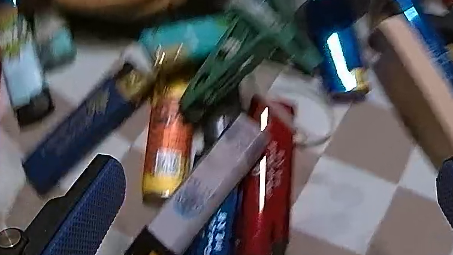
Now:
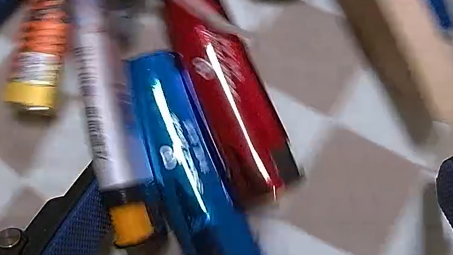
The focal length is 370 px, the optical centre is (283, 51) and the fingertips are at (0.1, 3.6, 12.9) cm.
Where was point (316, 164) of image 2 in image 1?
[386, 217]
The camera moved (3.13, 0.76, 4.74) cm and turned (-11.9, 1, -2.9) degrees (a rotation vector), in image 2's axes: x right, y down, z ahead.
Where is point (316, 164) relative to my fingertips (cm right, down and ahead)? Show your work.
Same point in image 1: (386, 217)
Lens distortion: too large to triangulate
Depth ≈ 11.8 cm
Right of the camera = (x - centre x) × depth / focal length = (316 - 283) × 11.8 / 370 = 1.1 cm
Down from the camera = (y - centre y) × depth / focal length = (164 - 51) × 11.8 / 370 = 3.6 cm
From the fingertips = (right, down, depth) - fingertips = (1.1, 3.6, 11.8) - (0.1, 3.6, 12.9) = (1.0, 0.0, -1.1) cm
If I closed now, would that point be between the fingertips? yes
